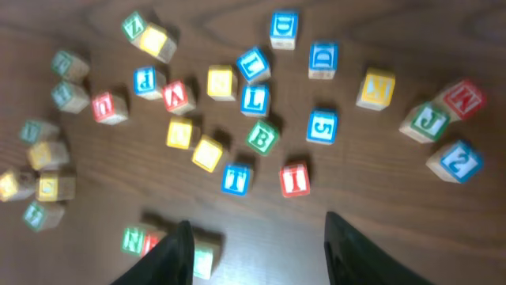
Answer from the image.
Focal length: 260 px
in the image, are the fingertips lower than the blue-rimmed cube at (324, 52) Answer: Yes.
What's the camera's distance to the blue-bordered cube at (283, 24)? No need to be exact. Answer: Roughly 0.30 metres.
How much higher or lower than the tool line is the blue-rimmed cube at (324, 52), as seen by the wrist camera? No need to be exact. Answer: Up 0.04 metres.
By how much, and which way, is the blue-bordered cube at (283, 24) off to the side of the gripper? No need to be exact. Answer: Right 0.04 metres.
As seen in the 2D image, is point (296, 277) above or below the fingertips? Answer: Below.
